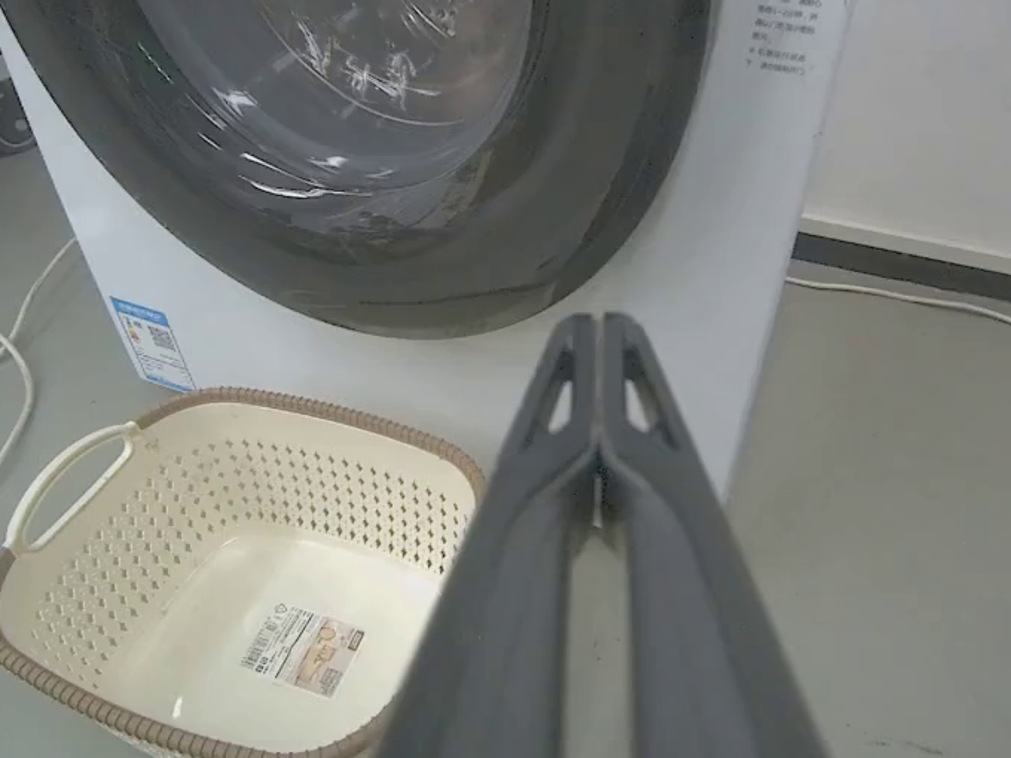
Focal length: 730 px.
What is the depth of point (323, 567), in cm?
61.7
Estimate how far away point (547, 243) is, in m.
0.412
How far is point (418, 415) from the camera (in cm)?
61.9
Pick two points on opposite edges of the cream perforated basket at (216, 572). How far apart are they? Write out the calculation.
Real size ≈ 25.2 cm
Edge pixels: (142, 748), (292, 397)
Apparent size = sqrt((292 - 142)^2 + (748 - 397)^2) = 382 px
